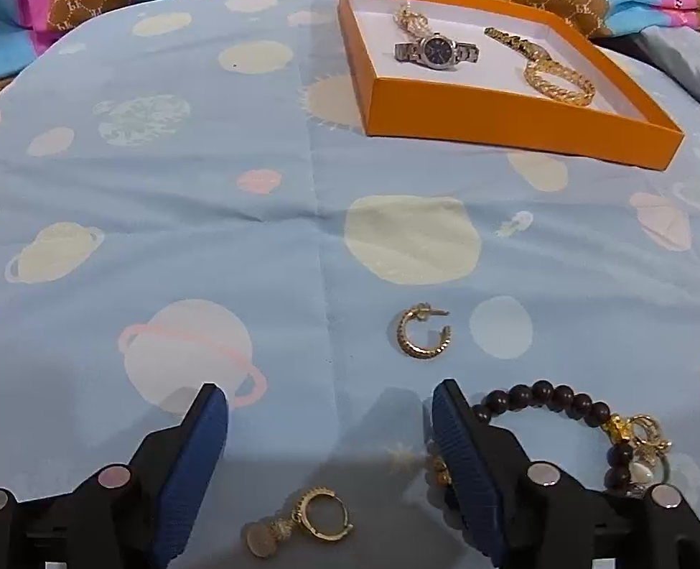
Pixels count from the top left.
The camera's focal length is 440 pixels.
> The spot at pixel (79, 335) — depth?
13.1 centimeters
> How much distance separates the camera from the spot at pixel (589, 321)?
15.4 centimeters
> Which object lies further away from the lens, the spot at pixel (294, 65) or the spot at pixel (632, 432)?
The spot at pixel (294, 65)
